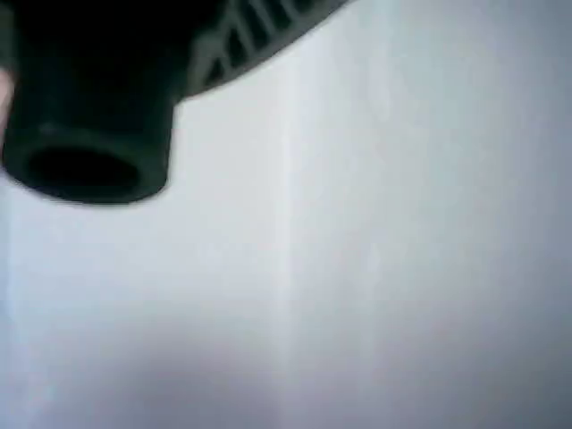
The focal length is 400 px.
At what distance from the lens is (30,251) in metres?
0.203

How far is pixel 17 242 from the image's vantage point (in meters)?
0.202

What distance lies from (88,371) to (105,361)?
0.040 ft

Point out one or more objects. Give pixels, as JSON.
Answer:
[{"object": "black sleeve", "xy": [89, 143]}]

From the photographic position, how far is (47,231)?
0.200 meters

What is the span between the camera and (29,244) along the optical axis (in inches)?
7.96

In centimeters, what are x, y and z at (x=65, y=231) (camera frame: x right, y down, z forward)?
(-11.4, 0.8, 20.1)

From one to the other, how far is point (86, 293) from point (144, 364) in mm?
50

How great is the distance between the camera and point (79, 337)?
21.8 cm

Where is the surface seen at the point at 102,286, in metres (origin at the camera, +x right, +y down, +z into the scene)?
(-0.100, 0.037, 0.209)

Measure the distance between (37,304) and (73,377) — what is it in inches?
1.85

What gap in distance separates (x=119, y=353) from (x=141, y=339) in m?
0.016

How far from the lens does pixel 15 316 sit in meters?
0.213

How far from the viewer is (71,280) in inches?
8.19

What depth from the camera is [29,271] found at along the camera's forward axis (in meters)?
0.206
